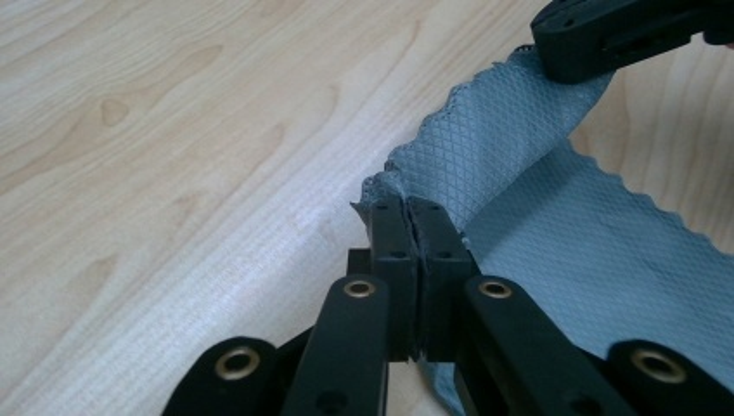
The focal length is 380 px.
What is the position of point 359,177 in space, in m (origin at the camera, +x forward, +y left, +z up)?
(0.158, 0.003, 0.013)

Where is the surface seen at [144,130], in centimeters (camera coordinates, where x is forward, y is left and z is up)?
(16.1, 9.6, 3.3)

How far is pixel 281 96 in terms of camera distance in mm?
174

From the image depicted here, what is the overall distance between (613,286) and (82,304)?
7.36 inches

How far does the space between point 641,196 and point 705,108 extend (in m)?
0.076

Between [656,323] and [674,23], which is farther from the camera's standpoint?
[656,323]

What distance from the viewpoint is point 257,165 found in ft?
0.516

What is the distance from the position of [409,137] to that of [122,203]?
12.1cm

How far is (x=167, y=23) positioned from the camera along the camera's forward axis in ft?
0.620

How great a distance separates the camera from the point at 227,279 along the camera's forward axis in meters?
0.136

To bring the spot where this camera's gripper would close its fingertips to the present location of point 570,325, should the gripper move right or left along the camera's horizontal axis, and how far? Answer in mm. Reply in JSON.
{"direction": "right", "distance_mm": 57}

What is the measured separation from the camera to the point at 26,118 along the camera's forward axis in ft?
0.522

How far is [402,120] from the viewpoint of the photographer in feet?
0.566

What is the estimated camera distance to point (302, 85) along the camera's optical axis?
0.178 metres

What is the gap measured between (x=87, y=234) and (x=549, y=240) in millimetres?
174

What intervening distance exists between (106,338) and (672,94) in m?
0.274

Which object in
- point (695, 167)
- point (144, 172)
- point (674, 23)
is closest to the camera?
point (674, 23)

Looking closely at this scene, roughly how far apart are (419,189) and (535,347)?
0.061 metres

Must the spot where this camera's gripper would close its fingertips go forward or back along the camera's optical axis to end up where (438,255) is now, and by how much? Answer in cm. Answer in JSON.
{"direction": "back", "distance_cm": 3.6}

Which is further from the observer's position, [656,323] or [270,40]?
[270,40]

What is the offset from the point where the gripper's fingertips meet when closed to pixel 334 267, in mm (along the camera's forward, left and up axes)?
(27, 22, -15)

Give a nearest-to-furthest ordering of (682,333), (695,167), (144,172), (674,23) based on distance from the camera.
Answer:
1. (674,23)
2. (682,333)
3. (144,172)
4. (695,167)

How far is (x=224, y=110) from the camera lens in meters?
0.168

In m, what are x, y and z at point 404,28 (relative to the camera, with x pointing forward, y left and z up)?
(0.199, -0.020, 0.096)

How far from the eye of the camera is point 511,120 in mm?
116

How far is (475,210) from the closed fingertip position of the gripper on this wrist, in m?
0.024
